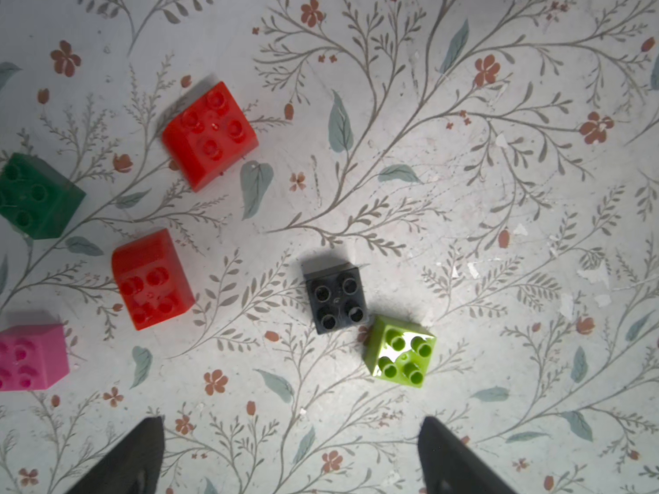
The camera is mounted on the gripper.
After spinning the image half a turn, is the pink brick seen at (24,351) on the right-hand side?
(A) yes
(B) no

(A)

Would the left-right distance between the red lego brick seen at (210,136) and the lime green brick seen at (400,346) start shrinking if the red lego brick seen at (210,136) rolled toward the right of the picture?
(A) yes
(B) no

(A)

If the image were displayed upside down on a monitor, which of the pink brick seen at (24,351) or the dark green brick seen at (33,195) would a viewer see further up the screen?
(A) the dark green brick
(B) the pink brick

(B)

If tape were laid horizontally from the left edge of the picture, which would it reach only using more tape, the lime green brick seen at (400,346) or the pink brick seen at (24,351)?
(A) the lime green brick
(B) the pink brick

(A)

Viewing this image upside down (turned, not mirrored), which side of the dark green brick seen at (33,195) is the red lego brick seen at (210,136) on, right or left?
(A) left
(B) right

(A)

